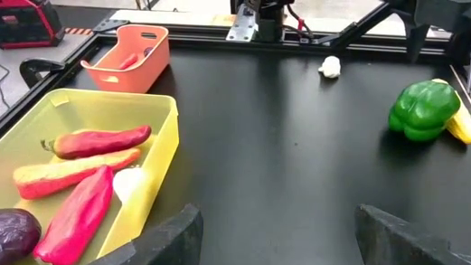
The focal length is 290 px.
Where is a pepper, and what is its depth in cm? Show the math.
Location: (59, 250)
Edge pixels: (60, 207), (97, 229)
Apparent span = √((97 - 60)² + (229 - 207)²) = 43 px
Physical span ≈ 4.5 cm
Distance = focal length × physical span / apparent span = 290 × 4.5 / 43 = 30.3 cm
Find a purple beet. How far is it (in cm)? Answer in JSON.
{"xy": [1, 235], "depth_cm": 27.4}
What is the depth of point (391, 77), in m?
0.53
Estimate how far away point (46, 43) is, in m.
2.49
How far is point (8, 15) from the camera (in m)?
2.30
